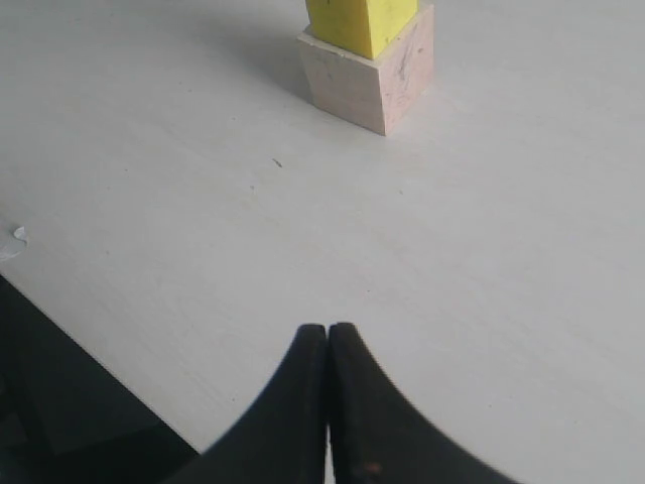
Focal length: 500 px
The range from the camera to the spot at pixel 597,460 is 288 millimetres.
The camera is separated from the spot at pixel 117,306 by 404 millimetres.
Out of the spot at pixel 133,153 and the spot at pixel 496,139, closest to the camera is the spot at pixel 496,139.
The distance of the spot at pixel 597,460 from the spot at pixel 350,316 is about 170 millimetres.
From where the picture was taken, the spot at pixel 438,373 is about 329 millimetres away.
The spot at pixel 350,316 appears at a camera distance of 361 millimetres.
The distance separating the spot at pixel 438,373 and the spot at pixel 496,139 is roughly 200 millimetres.
